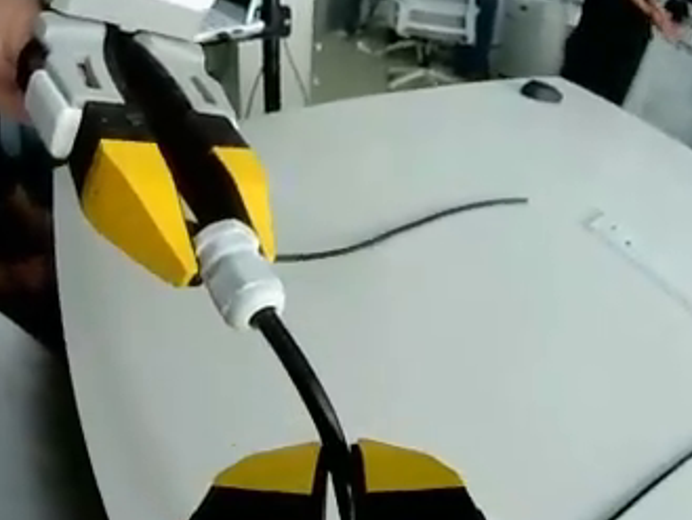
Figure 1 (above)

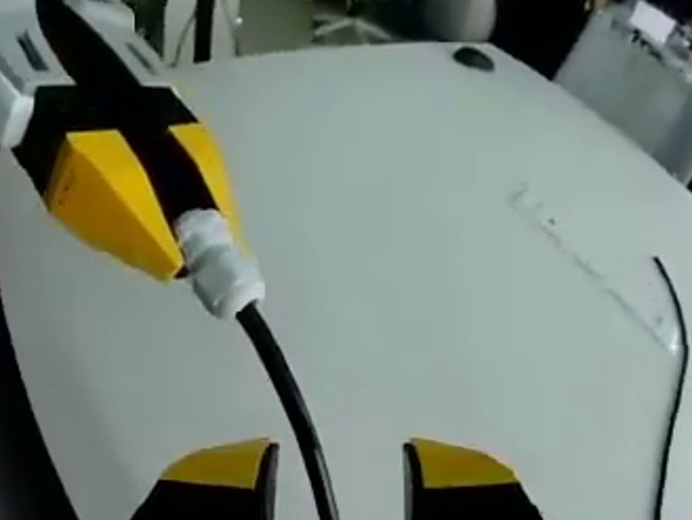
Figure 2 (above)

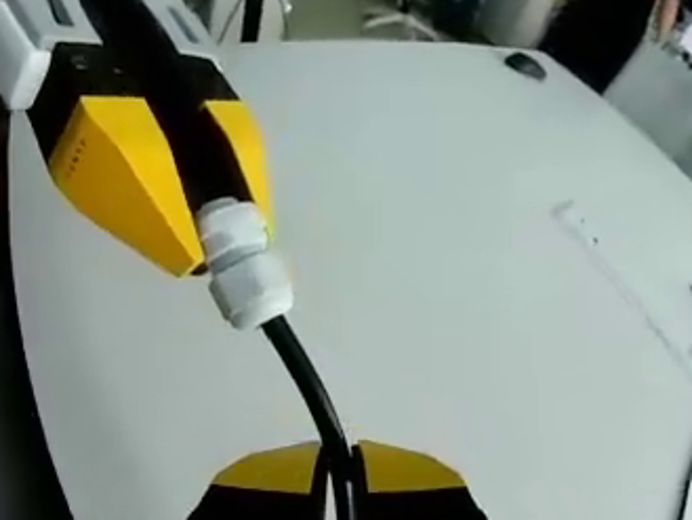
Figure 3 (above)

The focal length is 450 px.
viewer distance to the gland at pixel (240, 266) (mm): 102
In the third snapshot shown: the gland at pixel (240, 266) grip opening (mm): 17
